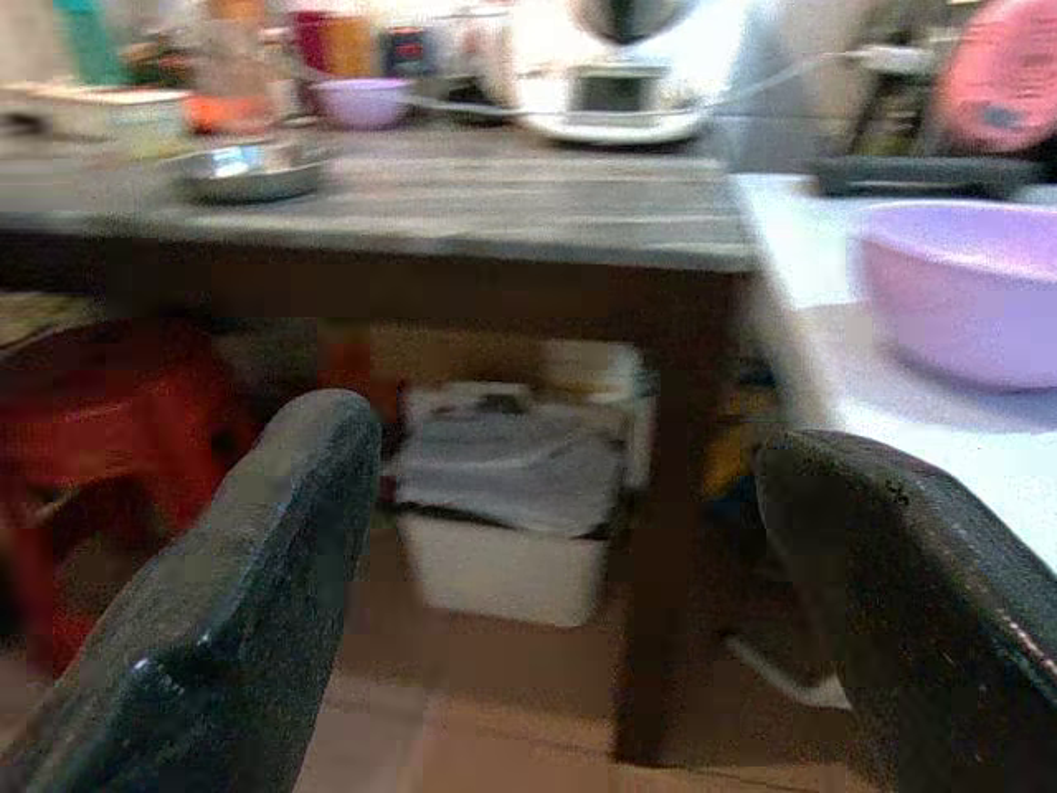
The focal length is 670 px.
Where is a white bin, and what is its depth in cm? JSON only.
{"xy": [530, 577], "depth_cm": 104.8}
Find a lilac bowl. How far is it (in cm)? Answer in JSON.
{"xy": [365, 103], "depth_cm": 99.4}
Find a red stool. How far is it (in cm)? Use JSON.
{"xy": [116, 408], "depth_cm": 85.4}
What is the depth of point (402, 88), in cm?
101.5
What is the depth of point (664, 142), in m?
0.917
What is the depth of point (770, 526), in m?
0.104
